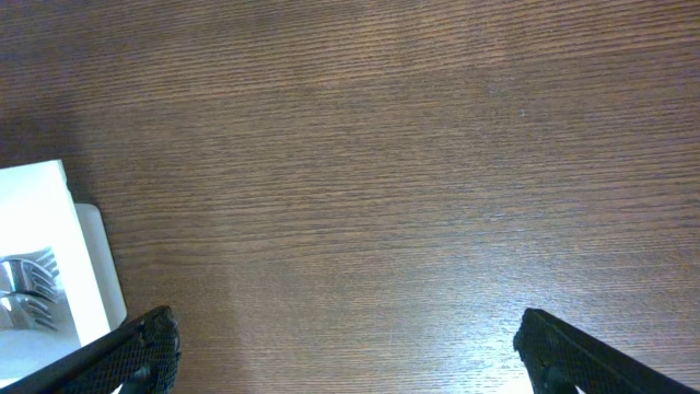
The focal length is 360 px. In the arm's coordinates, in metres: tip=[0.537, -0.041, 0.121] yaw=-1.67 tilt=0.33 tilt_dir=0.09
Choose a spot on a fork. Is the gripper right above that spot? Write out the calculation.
Fork: at (25, 312)
Going straight down, the gripper lands at: (360, 230)
Gap right in the picture ≈ -0.220 m
Gap up in the picture ≈ -0.058 m
Picture right, in the arm's axes = (cos(yaw), sin(yaw)) = (cos(-1.67), sin(-1.67)) = (-0.099, -0.995)
Picture up, in the arm's axes = (-sin(yaw), cos(yaw)) = (0.995, -0.099)
Move = gap right × picture right + gap up × picture up = -0.220 × (-0.099, -0.995) + (-0.058) × (0.995, -0.099) = (-0.036, 0.225) m
New position = tip + move = (0.537, -0.041) + (-0.036, 0.225) = (0.501, 0.184) m
Length of the move = √((-0.036)² + 0.225²) = 0.228 m
Lined up (within 0.02 m)? 0.228 ≥ 0.02, so no
